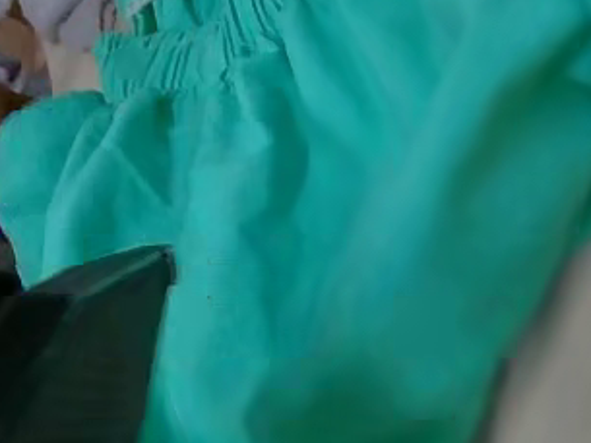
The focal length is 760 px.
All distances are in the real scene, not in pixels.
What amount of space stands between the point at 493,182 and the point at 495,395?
38 mm

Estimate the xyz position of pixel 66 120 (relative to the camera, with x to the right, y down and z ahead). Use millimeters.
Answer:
(-72, -32, 251)

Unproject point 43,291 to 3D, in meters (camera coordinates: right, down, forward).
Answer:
(-0.026, 0.007, 0.082)

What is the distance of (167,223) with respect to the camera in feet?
0.615

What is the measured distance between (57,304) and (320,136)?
0.092 metres

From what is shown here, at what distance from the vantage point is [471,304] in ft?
0.368

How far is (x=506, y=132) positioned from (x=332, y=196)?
5.1 centimetres

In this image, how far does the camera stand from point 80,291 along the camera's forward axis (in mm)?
81

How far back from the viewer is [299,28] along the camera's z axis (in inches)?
6.89

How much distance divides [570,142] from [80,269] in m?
0.068

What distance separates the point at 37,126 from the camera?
0.250 meters

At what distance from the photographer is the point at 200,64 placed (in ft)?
0.720

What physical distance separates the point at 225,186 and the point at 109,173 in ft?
0.181

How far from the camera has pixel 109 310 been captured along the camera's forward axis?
8.4 centimetres

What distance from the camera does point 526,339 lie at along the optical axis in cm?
11.7

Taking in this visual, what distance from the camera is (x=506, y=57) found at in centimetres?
10.1

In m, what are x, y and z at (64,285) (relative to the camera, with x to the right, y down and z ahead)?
(-0.024, 0.007, 0.085)

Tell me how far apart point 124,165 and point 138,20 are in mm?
104
